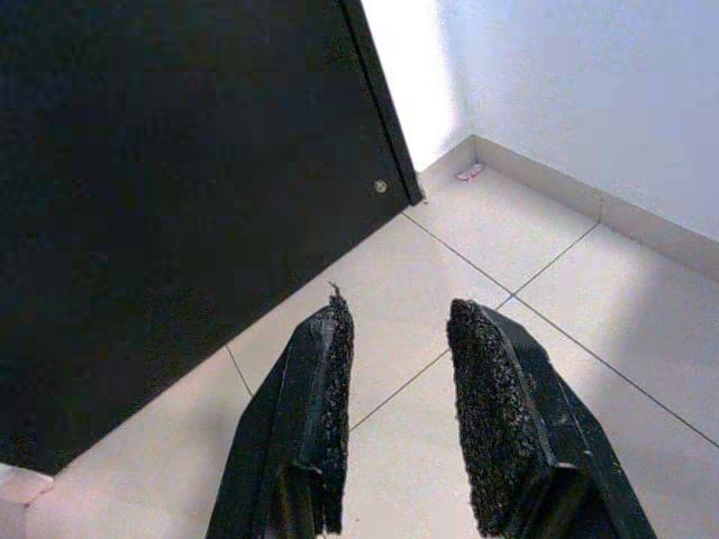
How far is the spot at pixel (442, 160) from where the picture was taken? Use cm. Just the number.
117
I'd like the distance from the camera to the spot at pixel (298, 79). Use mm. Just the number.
879
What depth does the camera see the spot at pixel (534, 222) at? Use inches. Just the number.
40
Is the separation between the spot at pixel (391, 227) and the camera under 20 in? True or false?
False
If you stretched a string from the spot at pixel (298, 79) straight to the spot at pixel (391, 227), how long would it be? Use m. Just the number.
0.44
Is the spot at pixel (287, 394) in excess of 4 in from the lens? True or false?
False
